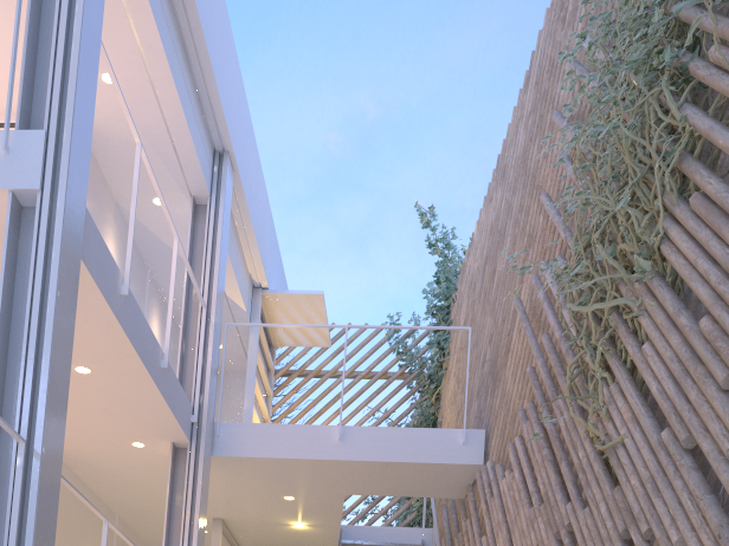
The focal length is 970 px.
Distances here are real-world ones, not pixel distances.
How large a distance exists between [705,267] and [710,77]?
40 centimetres

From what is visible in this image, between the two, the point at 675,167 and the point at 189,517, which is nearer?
the point at 675,167

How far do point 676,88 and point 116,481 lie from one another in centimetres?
345

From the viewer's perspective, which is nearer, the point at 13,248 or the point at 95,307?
the point at 13,248

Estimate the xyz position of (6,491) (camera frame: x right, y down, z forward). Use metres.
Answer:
(-0.94, 0.52, 2.52)

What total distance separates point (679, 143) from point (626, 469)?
0.67 metres

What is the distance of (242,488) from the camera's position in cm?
502

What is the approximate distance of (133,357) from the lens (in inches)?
146

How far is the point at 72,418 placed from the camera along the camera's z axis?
4.27 metres

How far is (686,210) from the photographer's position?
2308mm

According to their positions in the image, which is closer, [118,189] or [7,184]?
[7,184]

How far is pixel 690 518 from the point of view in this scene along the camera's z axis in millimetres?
1906

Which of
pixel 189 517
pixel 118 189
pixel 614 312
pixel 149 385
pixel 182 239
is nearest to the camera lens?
pixel 614 312

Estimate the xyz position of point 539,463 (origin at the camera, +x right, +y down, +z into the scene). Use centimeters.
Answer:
(57, 58, 324)

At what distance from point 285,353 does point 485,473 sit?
2.90 m

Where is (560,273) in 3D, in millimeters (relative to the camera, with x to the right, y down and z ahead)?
(544, 12, 3008)

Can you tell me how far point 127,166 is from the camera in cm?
486

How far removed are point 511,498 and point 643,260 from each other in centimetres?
139

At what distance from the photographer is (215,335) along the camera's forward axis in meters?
4.75

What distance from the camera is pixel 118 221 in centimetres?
513

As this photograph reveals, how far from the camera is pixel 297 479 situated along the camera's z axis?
4.84m

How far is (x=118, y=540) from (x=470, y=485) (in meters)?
2.19

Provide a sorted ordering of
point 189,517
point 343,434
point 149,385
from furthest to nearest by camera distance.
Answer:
point 343,434 → point 189,517 → point 149,385
